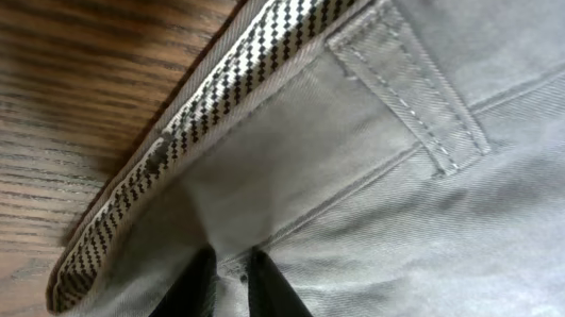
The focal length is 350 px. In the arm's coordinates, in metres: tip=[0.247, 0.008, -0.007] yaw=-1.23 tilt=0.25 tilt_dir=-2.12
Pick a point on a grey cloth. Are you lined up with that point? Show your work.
Grey cloth: at (384, 169)
Going straight down, the gripper lands at: (230, 258)
Error right in the picture ≈ 0.039 m
Error up in the picture ≈ 0.026 m
Picture right, in the arm's axes = (cos(yaw), sin(yaw)) = (cos(-1.23), sin(-1.23)) = (0.334, -0.942)
Picture up, in the arm's axes = (-sin(yaw), cos(yaw)) = (0.942, 0.334)
Move = error right × picture right + error up × picture up = 0.039 × (0.334, -0.942) + 0.026 × (0.942, 0.334) = (0.038, -0.028) m
New position = tip + move = (0.247, 0.008) + (0.038, -0.028) = (0.285, -0.020) m
Length of the move = √(0.038² + (-0.028)²) = 0.047 m
Lined up (within 0.02 m)? 0.047 ≥ 0.02, so no
